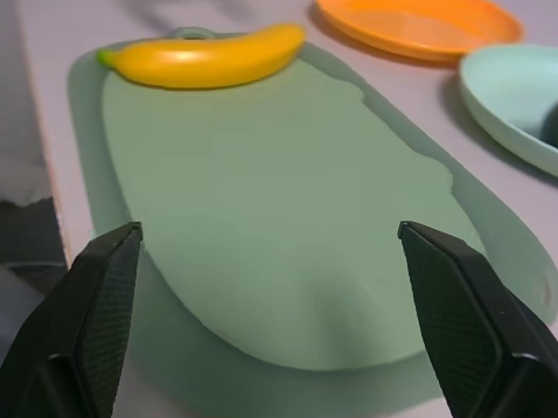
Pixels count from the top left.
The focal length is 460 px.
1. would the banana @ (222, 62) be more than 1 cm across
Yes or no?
Yes.
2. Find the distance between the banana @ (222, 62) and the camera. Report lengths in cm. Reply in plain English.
Looking through the camera, the banana @ (222, 62) is about 31.4 cm away.
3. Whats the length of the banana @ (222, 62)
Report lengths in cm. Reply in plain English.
Physically, the banana @ (222, 62) is about 13.5 cm in length.
